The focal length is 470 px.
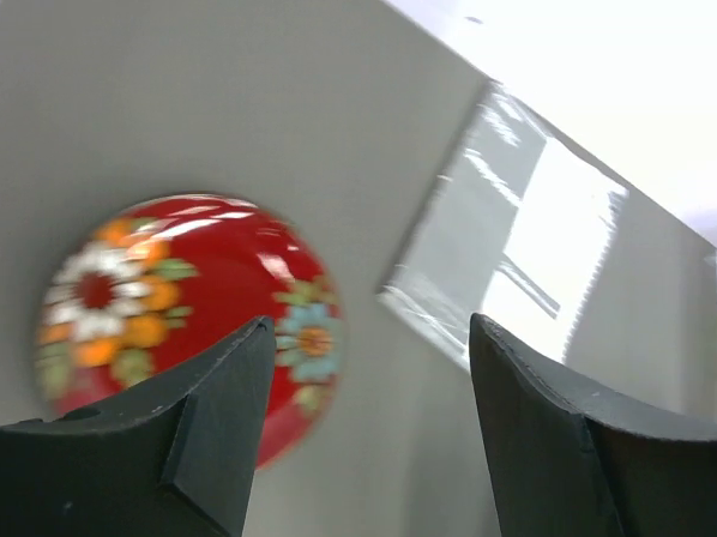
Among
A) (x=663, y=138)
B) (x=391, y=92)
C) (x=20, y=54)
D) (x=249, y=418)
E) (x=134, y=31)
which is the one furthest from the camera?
(x=663, y=138)

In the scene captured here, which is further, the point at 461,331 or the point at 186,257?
the point at 461,331

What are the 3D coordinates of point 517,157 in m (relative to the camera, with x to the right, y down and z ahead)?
(0.149, -0.104, 0.436)

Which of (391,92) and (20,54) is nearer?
(20,54)

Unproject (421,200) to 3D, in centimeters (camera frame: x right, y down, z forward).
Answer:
(5.0, -5.4, 37.4)

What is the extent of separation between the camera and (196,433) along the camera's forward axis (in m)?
0.087

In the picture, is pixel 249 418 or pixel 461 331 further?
pixel 461 331

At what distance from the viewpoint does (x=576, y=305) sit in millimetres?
436

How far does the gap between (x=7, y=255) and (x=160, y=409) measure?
204mm

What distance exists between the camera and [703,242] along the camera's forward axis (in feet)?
2.109

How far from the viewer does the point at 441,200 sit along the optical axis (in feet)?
1.241

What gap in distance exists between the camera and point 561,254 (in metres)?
0.436

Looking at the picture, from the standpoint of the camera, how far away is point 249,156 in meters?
0.303

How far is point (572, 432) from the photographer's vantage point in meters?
0.069

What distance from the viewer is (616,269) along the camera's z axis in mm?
513

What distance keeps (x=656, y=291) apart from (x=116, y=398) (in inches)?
24.20

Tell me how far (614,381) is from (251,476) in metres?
0.461

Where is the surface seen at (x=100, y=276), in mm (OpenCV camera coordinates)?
(-128, 4, 232)

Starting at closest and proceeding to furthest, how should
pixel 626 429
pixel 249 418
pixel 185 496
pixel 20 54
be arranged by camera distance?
pixel 626 429
pixel 185 496
pixel 249 418
pixel 20 54

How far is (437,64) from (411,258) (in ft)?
0.611

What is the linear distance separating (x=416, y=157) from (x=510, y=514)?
1.025 feet

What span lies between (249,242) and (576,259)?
1.044 ft

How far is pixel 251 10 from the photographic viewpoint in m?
0.322
